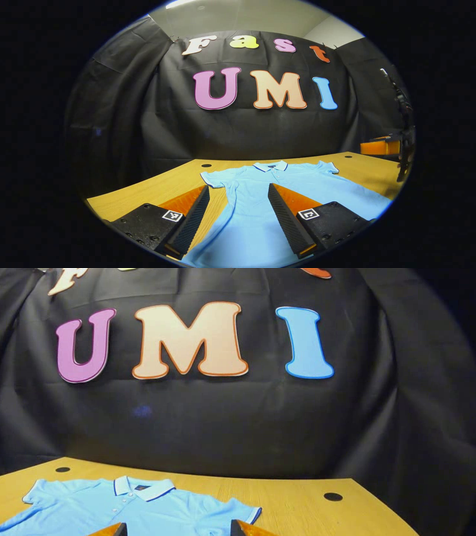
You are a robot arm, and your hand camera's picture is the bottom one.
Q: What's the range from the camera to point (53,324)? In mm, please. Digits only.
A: 547
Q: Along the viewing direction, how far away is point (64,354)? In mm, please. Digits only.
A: 550
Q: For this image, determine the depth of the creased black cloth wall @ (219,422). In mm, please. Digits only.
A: 603
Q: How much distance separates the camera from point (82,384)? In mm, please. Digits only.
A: 561
